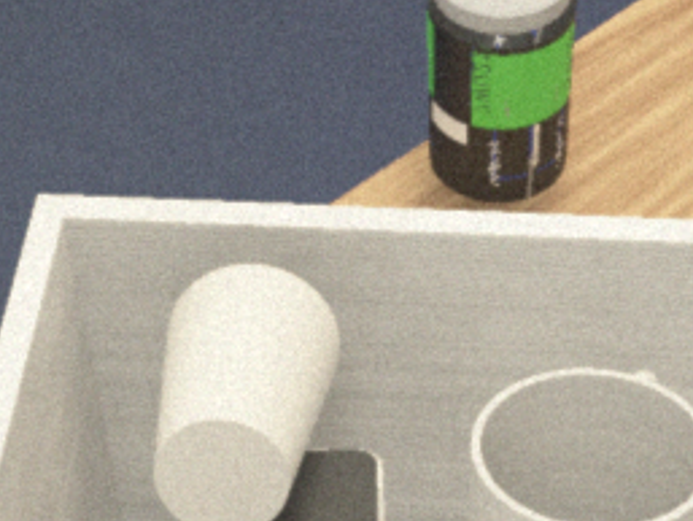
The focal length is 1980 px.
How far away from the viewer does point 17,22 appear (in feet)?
8.94

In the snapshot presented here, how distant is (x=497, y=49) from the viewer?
3.437 feet

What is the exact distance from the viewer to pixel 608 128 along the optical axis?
46.32 inches

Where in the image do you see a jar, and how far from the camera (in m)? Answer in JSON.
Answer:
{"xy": [500, 66], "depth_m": 1.055}

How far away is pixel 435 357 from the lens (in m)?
0.86
